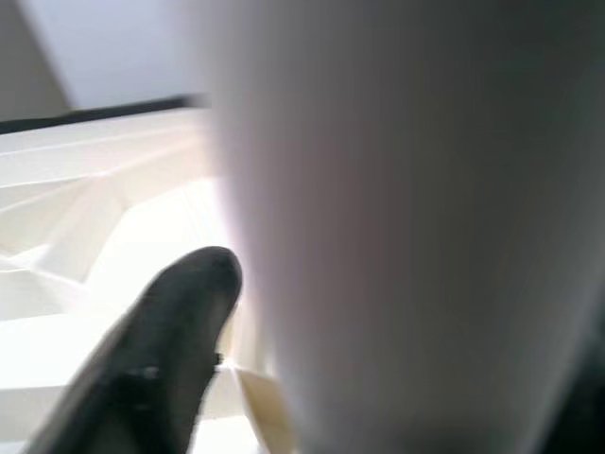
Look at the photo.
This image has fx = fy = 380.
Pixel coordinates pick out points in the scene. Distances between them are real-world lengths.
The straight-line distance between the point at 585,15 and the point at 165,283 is 0.13 m.
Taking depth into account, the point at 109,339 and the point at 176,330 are 0.01 m apart.
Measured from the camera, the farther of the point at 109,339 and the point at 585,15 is the point at 585,15.
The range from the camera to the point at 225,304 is 0.09 m.
